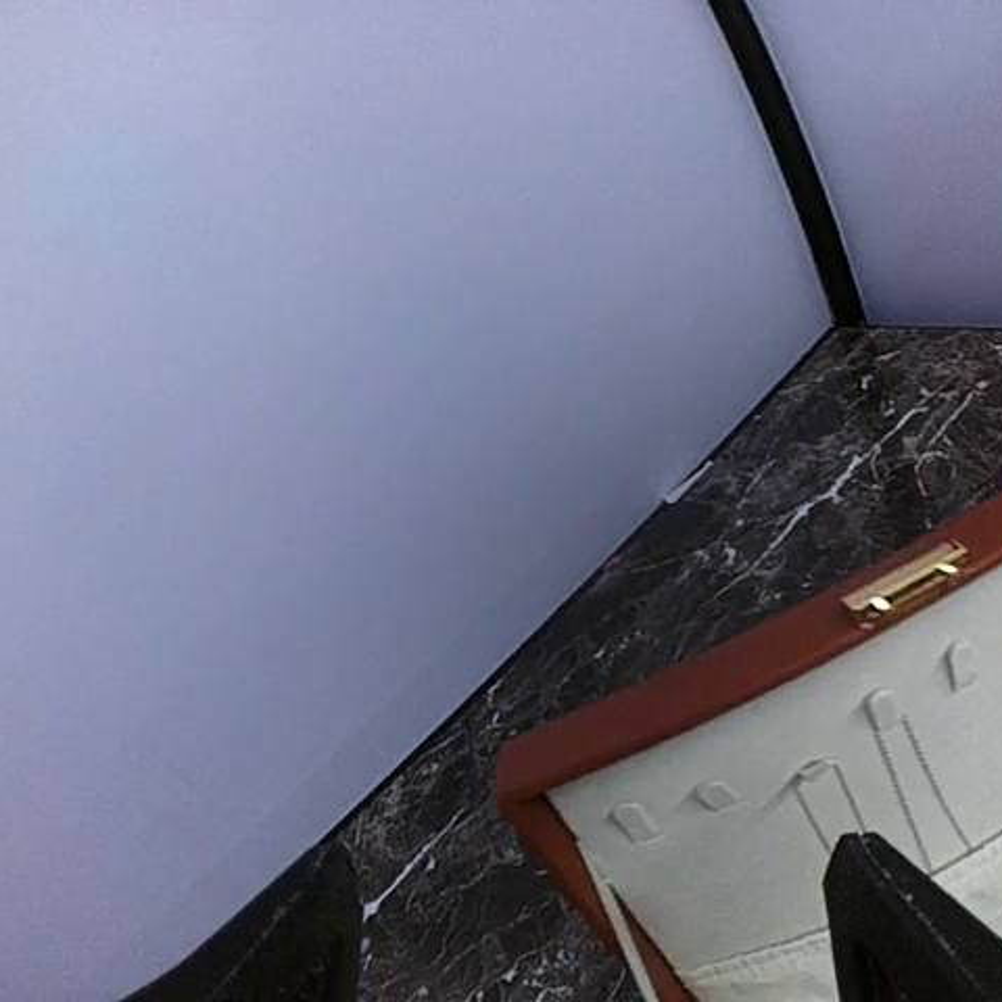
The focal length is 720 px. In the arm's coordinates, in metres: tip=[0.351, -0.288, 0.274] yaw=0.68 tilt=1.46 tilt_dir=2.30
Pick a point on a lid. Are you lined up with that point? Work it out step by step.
Lid: at (998, 700)
Spot straight below the gripper: below the image
Offset right in the image ≈ 0.089 m
Offset up in the image ≈ 0.077 m
Image right, in the arm's axes = (cos(yaw), sin(yaw)) = (cos(0.68), sin(0.68)) = (0.778, 0.629)
Image up, in the arm's axes = (-sin(yaw), cos(yaw)) = (-0.629, 0.778)
Move = offset right * image right + offset up * image up = 0.089 * (0.778, 0.629) + 0.077 * (-0.629, 0.778) = (0.021, 0.116) m
Target = tip + move = (0.351, -0.288) + (0.021, 0.116) = (0.372, -0.172) m
Length of the move = sqrt(0.021^2 + 0.116^2) = 0.118 m
Lined up (within 0.02 m)? 0.118 >= 0.02, so no
